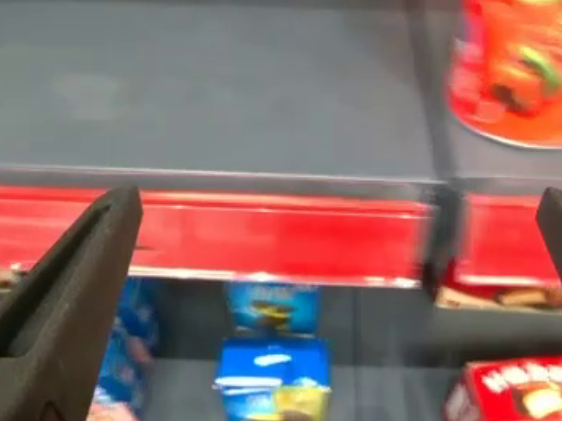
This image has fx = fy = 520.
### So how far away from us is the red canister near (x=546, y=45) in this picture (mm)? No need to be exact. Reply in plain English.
The estimated depth of the red canister near (x=546, y=45) from the camera is 196 millimeters.

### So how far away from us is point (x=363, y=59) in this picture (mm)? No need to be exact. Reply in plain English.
The estimated depth of point (x=363, y=59) from the camera is 262 millimeters.

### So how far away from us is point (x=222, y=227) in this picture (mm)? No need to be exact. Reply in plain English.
The estimated depth of point (x=222, y=227) from the camera is 216 millimeters.

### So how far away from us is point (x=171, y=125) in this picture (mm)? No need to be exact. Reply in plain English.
The estimated depth of point (x=171, y=125) from the camera is 237 millimeters.

